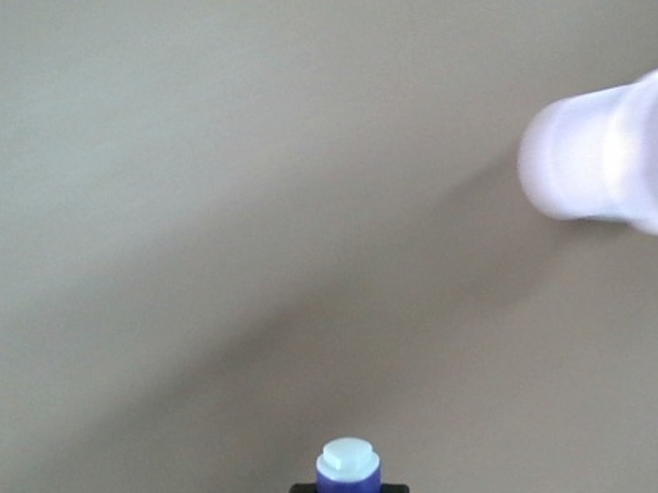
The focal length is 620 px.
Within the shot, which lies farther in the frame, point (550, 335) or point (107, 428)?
point (550, 335)

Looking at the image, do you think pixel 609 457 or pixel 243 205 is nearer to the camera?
pixel 243 205

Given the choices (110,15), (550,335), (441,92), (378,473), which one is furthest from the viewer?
(550,335)

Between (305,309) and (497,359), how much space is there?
0.138m

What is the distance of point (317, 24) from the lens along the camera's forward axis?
1.197ft

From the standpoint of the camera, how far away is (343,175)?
37.6cm

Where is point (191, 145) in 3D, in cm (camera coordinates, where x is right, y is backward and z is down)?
(-7.6, -35.6, -5.6)

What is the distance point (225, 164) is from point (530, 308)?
0.221m

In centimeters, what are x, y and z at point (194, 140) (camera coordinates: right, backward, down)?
(-7.4, -35.6, -5.9)

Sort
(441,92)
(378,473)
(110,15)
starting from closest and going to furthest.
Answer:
(378,473) < (110,15) < (441,92)

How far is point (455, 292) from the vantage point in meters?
0.398

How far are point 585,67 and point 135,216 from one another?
0.988 ft

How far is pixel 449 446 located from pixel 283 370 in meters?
0.129

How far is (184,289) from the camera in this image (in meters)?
0.362

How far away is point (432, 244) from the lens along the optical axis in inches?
15.42

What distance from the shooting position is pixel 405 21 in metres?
0.375

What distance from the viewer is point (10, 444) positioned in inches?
13.73

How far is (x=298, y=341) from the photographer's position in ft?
1.242

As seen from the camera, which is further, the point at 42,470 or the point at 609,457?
the point at 609,457

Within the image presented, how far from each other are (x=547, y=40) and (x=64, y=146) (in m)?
0.298

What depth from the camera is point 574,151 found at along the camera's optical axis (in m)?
0.357

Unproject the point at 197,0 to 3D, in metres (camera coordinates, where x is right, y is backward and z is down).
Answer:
(-0.071, -0.350, -0.133)

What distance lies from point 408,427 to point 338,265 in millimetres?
119
